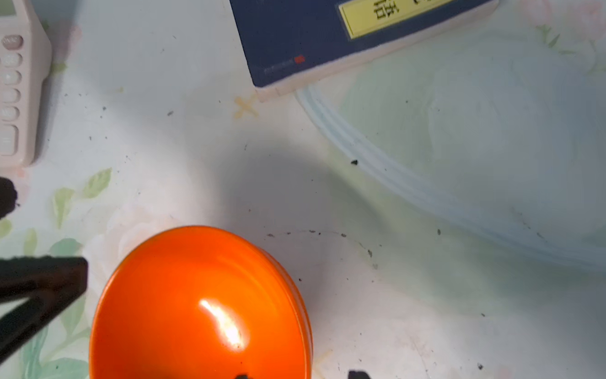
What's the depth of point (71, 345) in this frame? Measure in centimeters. 21.5 centimeters.
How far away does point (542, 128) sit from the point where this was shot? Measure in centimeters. 21.8 centimeters.
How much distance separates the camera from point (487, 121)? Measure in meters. 0.223 meters.
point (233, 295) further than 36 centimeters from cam Nope.
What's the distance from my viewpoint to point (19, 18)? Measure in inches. 9.7 inches.
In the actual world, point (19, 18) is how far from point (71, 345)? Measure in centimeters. 24.8 centimeters.
